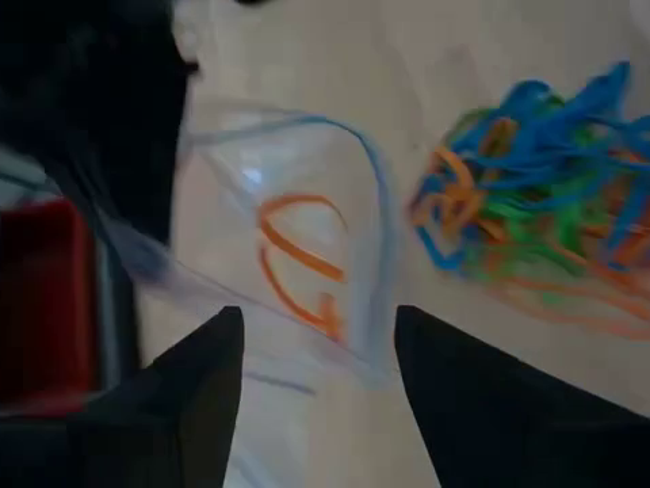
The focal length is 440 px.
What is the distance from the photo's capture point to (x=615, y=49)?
28.1 cm

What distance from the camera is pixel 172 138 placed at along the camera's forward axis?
0.159 meters

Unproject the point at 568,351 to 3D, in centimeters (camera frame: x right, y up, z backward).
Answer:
(13.9, -6.2, -26.2)

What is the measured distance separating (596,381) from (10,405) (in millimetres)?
1209

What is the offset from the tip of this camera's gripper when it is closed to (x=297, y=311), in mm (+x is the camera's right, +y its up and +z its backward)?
(-24, -35, -248)

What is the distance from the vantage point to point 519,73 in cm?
30.6

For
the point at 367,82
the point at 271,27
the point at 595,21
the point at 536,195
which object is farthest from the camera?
the point at 271,27

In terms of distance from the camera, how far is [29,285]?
3.839 ft

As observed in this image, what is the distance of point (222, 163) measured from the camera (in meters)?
0.433

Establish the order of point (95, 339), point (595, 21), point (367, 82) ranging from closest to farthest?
point (595, 21)
point (367, 82)
point (95, 339)

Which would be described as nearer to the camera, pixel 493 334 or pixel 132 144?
pixel 132 144

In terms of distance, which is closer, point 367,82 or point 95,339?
point 367,82

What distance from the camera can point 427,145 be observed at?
329 mm

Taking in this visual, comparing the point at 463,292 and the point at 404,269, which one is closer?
the point at 463,292

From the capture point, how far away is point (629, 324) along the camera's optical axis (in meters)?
0.251

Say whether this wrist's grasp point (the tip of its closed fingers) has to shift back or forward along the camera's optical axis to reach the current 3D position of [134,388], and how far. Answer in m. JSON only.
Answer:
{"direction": "back", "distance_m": 0.048}

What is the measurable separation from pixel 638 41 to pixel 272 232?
0.278 meters

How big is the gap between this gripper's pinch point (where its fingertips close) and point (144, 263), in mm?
92

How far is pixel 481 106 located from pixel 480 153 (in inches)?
2.41

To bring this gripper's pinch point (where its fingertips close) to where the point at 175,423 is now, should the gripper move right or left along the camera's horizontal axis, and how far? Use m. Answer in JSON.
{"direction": "left", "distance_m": 0.020}

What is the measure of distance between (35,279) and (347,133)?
46.90 inches

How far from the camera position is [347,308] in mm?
336

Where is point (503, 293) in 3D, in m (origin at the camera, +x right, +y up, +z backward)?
(0.111, -0.031, -0.285)

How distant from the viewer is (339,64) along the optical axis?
1.258 ft

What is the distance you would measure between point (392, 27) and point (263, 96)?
0.435ft

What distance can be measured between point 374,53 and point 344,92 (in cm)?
3.9

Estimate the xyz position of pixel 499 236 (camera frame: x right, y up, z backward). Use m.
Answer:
(0.106, 0.004, -0.279)
